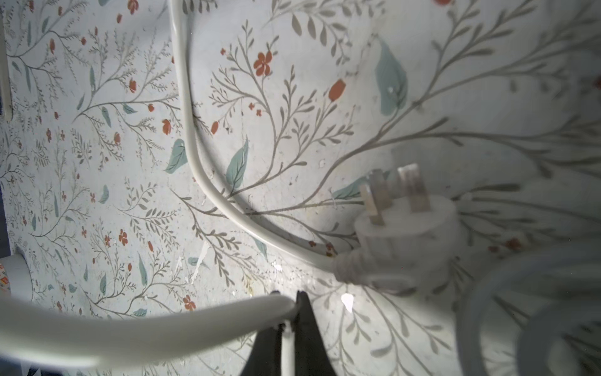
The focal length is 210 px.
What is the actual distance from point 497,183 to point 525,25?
0.169ft

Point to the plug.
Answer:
[406,228]

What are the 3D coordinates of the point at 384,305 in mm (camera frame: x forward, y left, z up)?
(103, -46, -56)

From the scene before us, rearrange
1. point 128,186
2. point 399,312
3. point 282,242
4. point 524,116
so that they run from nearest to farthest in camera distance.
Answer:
point 524,116 → point 399,312 → point 282,242 → point 128,186

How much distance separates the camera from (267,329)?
0.070 meters

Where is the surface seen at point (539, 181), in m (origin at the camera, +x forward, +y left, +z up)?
(0.075, -0.089, 0.001)

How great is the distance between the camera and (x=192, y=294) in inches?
6.81

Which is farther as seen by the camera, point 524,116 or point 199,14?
point 199,14

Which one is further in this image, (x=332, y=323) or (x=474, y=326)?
(x=332, y=323)

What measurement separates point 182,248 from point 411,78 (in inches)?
7.35

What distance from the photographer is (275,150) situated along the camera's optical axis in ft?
0.405

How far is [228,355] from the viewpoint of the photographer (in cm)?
16.0

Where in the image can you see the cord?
(130,325)

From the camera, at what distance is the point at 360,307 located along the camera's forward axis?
0.357 feet

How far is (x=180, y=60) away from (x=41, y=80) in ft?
0.926

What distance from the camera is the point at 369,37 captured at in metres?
0.095

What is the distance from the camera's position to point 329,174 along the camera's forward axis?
0.360 ft

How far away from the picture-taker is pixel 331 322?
4.63 inches

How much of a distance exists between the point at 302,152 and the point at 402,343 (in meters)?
0.101
